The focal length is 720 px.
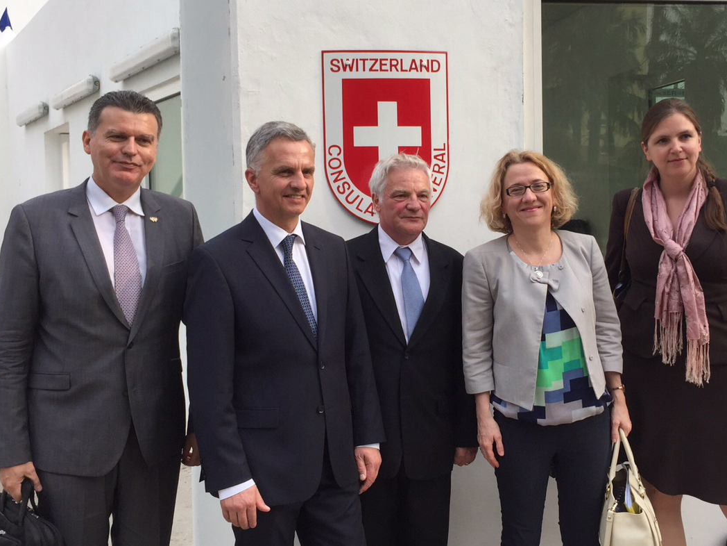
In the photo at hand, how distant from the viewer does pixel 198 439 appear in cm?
188

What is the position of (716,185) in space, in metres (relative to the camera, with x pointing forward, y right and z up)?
(2.36, 1.16, 0.29)

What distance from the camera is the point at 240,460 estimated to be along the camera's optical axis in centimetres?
183

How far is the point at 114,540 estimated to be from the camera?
2034mm

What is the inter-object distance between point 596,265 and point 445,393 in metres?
0.62

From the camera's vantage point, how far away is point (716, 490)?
233 cm

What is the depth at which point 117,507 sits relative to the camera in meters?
2.01

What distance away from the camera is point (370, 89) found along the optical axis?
2686 millimetres

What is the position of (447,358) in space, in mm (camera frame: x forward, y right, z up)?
(2269, 263, -269)

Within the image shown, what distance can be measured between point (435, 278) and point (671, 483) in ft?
3.44

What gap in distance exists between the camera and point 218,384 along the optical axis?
182 centimetres

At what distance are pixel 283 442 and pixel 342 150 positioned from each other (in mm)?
1203

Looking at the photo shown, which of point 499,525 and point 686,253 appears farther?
point 499,525

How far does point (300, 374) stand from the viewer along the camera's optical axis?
1.91 metres

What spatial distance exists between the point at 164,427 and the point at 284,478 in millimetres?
372

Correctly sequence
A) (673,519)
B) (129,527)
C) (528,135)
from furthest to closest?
(528,135), (673,519), (129,527)

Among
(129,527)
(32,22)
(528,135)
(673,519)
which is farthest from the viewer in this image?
(32,22)

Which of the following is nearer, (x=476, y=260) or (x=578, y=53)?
(x=476, y=260)

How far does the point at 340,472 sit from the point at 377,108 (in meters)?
1.37

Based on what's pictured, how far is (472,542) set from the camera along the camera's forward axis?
2875 mm

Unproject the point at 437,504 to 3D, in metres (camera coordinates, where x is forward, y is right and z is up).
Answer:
(2.26, 0.23, -0.72)

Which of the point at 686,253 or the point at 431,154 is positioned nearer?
the point at 686,253

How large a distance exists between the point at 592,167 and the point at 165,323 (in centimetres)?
209
